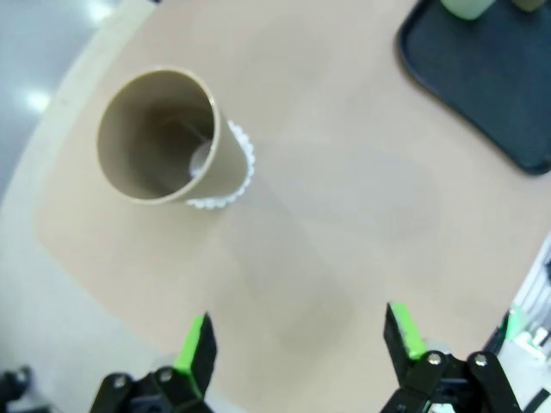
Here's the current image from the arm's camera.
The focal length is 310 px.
[request] Estimate depth: the spot at (x=63, y=207).
[reply] Roughly 34.7 cm from the viewpoint.
[request] How far back from the lens is the spot at (x=300, y=188)?
[reply] About 32.2 cm.
[request] depth from camera for the spot at (x=393, y=76)
[reply] Around 31.3 cm.
[request] I'd like the distance from the camera to the spot at (x=411, y=342).
[reply] Estimated at 9.8 cm.
[request] Guess how far the spot at (x=66, y=323) is from the lens.
[reply] It's about 112.1 cm away.
[request] At what distance from the camera does the spot at (x=25, y=181) appear?
[reply] The camera is 126.2 cm from the spot at (x=25, y=181).
[request] What's the distance to the spot at (x=499, y=325) from the camera position?
[reply] Estimated at 40.5 cm.
[request] I want to know how far the spot at (x=66, y=323) is from the spot at (x=63, y=207).
[reply] Around 113.5 cm, point to point.
